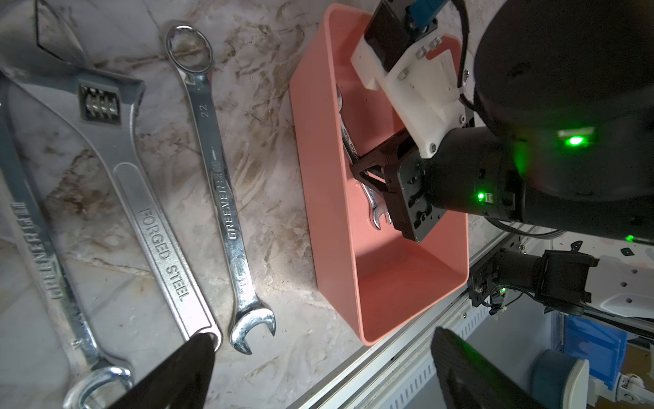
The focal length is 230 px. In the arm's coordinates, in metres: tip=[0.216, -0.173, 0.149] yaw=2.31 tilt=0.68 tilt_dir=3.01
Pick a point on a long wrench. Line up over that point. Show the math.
Long wrench: pixel (253, 314)
Going straight down, the gripper lands at: (246, 264)
Error right in the picture ≈ 0.006 m
Error up in the picture ≈ -0.044 m
Picture right, in the arm's axes = (cos(yaw), sin(yaw)) = (cos(2.31), sin(2.31)) = (-0.674, 0.739)
Picture up, in the arm's axes = (-sin(yaw), cos(yaw)) = (-0.739, -0.674)
Move = error right × picture right + error up × picture up = 0.006 × (-0.674, 0.739) + (-0.044) × (-0.739, -0.674) = (0.028, 0.034) m
Target = tip + move = (0.216, -0.173) + (0.028, 0.034) = (0.244, -0.139) m
Length of the move = √(0.028² + 0.034²) = 0.044 m
Already lined up (within 0.02 m)? 0.044 ≥ 0.02, so no
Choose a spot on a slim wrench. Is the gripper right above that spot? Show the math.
Slim wrench: pixel (96, 369)
Going straight down, the gripper lands at: (246, 264)
Error right in the picture ≈ -0.104 m
Error up in the picture ≈ -0.058 m
Picture right, in the arm's axes = (cos(yaw), sin(yaw)) = (cos(2.31), sin(2.31)) = (-0.674, 0.739)
Picture up, in the arm's axes = (-sin(yaw), cos(yaw)) = (-0.739, -0.674)
Move = error right × picture right + error up × picture up = -0.104 × (-0.674, 0.739) + (-0.058) × (-0.739, -0.674) = (0.113, -0.038) m
Target = tip + move = (0.216, -0.173) + (0.113, -0.038) = (0.329, -0.211) m
Length of the move = √(0.113² + (-0.038)²) = 0.119 m
Lined up (within 0.02 m)? 0.119 ≥ 0.02, so no
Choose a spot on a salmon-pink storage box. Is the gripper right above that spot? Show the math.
Salmon-pink storage box: pixel (385, 276)
Going straight down, the gripper lands at: (246, 264)
Error right in the picture ≈ 0.159 m
Error up in the picture ≈ -0.033 m
Picture right, in the arm's axes = (cos(yaw), sin(yaw)) = (cos(2.31), sin(2.31)) = (-0.674, 0.739)
Picture up, in the arm's axes = (-sin(yaw), cos(yaw)) = (-0.739, -0.674)
Move = error right × picture right + error up × picture up = 0.159 × (-0.674, 0.739) + (-0.033) × (-0.739, -0.674) = (-0.083, 0.140) m
Target = tip + move = (0.216, -0.173) + (-0.083, 0.140) = (0.133, -0.033) m
Length of the move = √((-0.083)² + 0.140²) = 0.163 m
Lined up (within 0.02 m)? 0.163 ≥ 0.02, so no
